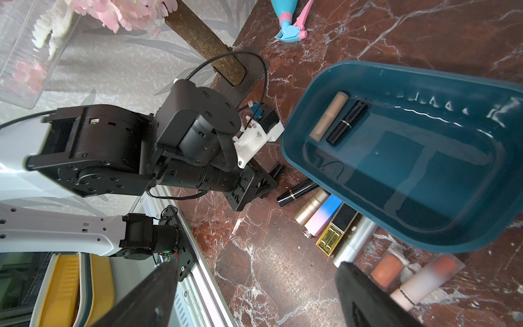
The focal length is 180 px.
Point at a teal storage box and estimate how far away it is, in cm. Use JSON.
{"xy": [423, 167], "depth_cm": 23.5}
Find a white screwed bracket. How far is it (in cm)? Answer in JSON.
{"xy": [253, 139], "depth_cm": 27.3}
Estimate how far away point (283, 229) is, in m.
0.328
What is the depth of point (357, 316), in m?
0.079
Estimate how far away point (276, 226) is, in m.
0.337
